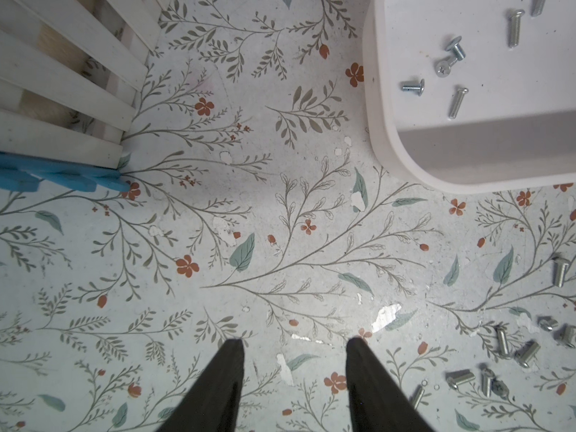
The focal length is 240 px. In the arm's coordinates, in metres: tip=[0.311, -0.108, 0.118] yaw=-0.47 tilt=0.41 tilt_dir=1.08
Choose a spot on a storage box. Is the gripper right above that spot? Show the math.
Storage box: pixel (392, 149)
Spot straight below the gripper: (300, 269)
Error right in the image ~ 0.054 m
Error up in the image ~ 0.083 m
Image right, in the arm's axes = (cos(yaw), sin(yaw)) = (cos(-0.47), sin(-0.47)) = (0.892, -0.453)
Image up, in the arm's axes = (-sin(yaw), cos(yaw)) = (0.453, 0.892)
Move = error right * image right + error up * image up = 0.054 * (0.892, -0.453) + 0.083 * (0.453, 0.892) = (0.086, 0.050) m
Goal = tip + move = (0.311, -0.108) + (0.086, 0.050) = (0.397, -0.058) m
Length of the move = sqrt(0.086**2 + 0.050**2) = 0.099 m
Lined up (within 0.02 m)? 0.099 >= 0.02, so no
